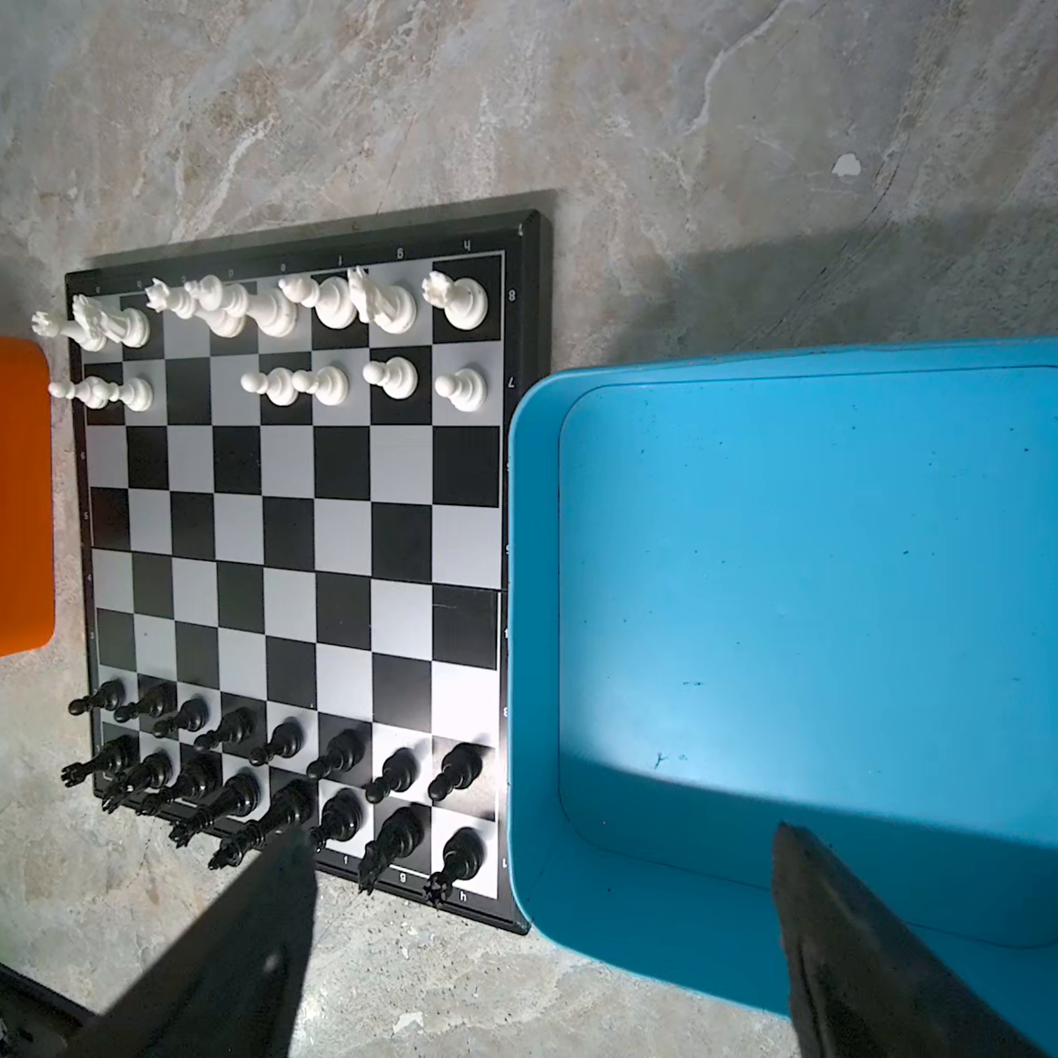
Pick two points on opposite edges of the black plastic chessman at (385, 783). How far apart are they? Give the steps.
Real size: about 2.6 cm
Endpoints: (368, 801), (413, 756)
Size in the image = sqrt((413 - 368)^2 + (801 - 756)^2) = 64 px
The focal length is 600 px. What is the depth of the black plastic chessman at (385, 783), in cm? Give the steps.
Depth = focal length * real size / size in the image = 600 * 2.6 / 64 = 24.4 cm
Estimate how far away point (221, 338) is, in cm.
29.2
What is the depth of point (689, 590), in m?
0.23
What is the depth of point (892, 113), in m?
0.20
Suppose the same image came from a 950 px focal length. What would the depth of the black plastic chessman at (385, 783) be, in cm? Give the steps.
Depth = focal length * real size / size in the image = 950 * 2.6 / 64 = 38.6 cm
